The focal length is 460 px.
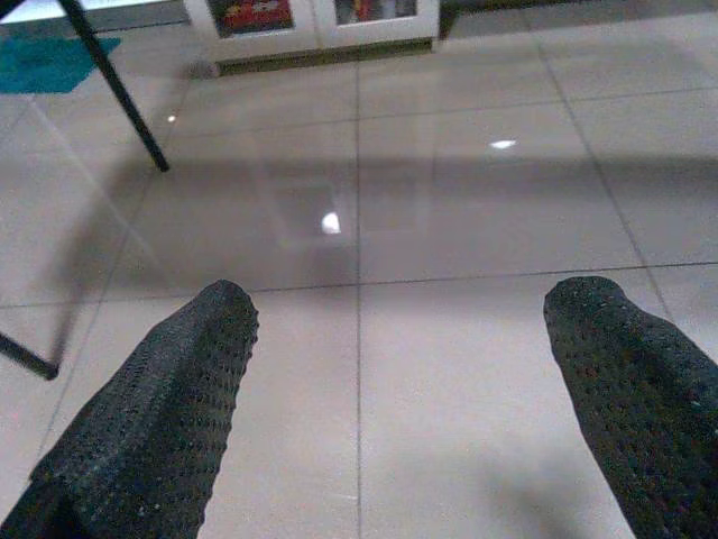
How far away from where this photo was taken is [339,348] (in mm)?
850

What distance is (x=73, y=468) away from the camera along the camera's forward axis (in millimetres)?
54

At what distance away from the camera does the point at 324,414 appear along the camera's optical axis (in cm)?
78.3

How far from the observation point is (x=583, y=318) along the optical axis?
0.270 feet

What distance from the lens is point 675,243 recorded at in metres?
0.89

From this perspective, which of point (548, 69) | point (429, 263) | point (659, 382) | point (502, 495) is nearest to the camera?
point (659, 382)

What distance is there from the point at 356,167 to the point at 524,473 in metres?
0.73

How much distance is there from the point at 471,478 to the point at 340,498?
0.669 ft

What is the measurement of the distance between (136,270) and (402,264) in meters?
0.58

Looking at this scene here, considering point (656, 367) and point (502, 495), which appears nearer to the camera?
point (656, 367)

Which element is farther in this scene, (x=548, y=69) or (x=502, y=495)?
(x=548, y=69)

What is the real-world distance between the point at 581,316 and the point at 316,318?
0.82 m

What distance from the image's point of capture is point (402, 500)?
69.4 centimetres

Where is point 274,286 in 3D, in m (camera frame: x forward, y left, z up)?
(0.940, 0.179, -0.033)

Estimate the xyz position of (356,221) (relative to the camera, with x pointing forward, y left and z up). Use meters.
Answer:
(1.009, 0.012, 0.107)

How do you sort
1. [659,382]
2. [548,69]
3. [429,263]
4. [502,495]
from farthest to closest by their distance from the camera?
[548,69] → [429,263] → [502,495] → [659,382]

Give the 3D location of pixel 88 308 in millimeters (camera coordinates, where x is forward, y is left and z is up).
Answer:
(963, 577, -79)

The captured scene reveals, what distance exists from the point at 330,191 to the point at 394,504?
667 millimetres

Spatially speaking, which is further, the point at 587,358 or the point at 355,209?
the point at 355,209

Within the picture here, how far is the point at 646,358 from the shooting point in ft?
0.22

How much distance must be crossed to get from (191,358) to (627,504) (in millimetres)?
73

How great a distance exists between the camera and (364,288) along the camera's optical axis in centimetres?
91.4

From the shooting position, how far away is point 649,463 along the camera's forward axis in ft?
0.22
